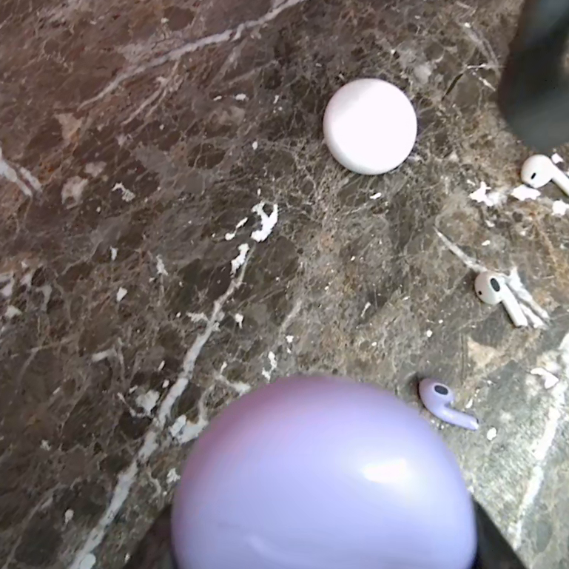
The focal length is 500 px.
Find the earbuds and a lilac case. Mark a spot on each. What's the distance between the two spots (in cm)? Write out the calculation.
Earbuds: at (443, 405), depth ≈ 23.7 cm
Lilac case: at (321, 522), depth ≈ 7.1 cm
Difference in the image plane ≈ 6.7 cm
Depth difference = 23.7 - 7.1 = 16.6 cm
Straight-line distance = √(difference in the image plane² + depth difference²) = √(6.7² + 16.6²) = 17.9 cm
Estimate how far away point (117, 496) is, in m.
0.23
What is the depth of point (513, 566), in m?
0.08
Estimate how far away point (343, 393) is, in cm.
7.8
